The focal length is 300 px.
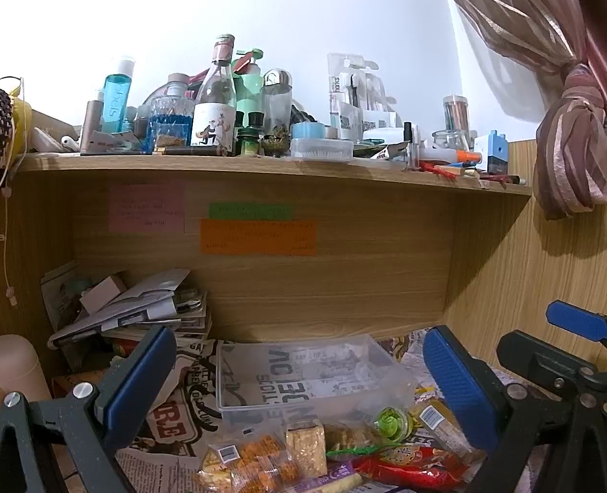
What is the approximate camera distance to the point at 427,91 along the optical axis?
0.56m

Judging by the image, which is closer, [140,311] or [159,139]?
[159,139]

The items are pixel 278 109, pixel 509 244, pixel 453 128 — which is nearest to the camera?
pixel 278 109

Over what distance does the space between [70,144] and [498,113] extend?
0.75 m

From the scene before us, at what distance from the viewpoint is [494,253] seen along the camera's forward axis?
18.76 inches

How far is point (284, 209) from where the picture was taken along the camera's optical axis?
522 millimetres

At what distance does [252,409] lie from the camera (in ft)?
0.96

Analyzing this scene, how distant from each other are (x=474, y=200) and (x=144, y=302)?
613mm

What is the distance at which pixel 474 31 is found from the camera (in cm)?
48.2

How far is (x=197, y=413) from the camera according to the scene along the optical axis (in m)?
0.35

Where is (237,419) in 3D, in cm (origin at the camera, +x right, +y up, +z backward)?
(-7.5, -19.9, -29.2)

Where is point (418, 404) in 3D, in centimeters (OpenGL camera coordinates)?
(16.6, -22.8, -36.1)

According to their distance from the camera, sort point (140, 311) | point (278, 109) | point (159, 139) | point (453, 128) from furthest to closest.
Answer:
point (453, 128), point (278, 109), point (140, 311), point (159, 139)

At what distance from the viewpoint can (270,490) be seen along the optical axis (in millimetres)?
197

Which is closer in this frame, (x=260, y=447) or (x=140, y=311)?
(x=260, y=447)

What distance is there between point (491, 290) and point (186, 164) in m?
0.55

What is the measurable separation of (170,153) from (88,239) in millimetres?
320

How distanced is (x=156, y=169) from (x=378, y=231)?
42.3 centimetres

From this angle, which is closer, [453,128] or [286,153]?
[286,153]

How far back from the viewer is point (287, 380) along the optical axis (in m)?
0.47

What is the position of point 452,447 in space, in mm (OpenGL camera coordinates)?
(180, -243, -263)

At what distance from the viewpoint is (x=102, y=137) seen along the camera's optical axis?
274mm

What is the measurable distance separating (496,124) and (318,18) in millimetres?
435
